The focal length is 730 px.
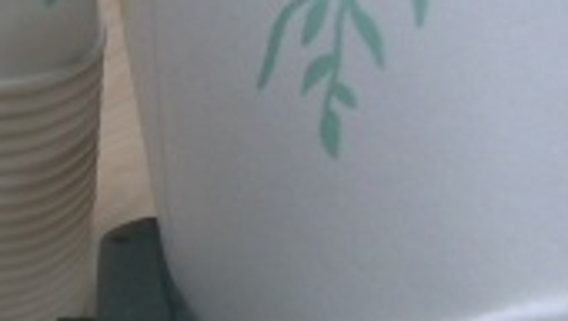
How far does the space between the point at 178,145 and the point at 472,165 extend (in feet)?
0.105

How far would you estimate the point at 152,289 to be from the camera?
87 millimetres

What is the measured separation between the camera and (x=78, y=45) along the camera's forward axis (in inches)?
6.95

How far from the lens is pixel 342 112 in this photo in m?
0.078

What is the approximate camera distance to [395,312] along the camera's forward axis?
0.250 ft

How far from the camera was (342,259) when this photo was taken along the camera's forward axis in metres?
0.078

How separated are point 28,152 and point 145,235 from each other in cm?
8.3

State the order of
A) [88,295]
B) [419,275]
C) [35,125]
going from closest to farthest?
[419,275], [35,125], [88,295]

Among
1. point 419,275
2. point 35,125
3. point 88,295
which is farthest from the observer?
point 88,295

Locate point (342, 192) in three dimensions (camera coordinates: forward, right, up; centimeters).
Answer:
(7.8, 0.6, -0.3)

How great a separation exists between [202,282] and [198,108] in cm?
2.1

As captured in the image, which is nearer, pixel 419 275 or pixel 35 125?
pixel 419 275

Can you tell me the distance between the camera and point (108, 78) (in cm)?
38.6

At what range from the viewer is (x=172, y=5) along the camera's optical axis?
0.085 metres

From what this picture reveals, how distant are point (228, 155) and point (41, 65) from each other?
0.336 feet

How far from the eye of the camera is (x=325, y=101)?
3.07 inches

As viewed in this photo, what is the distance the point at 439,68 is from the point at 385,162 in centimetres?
1.0

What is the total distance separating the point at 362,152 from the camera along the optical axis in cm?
7.7

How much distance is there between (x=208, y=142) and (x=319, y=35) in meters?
0.017

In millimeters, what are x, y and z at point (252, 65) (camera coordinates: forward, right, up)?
(80, -4, 10)

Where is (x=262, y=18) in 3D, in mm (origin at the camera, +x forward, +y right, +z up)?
(79, -3, 15)
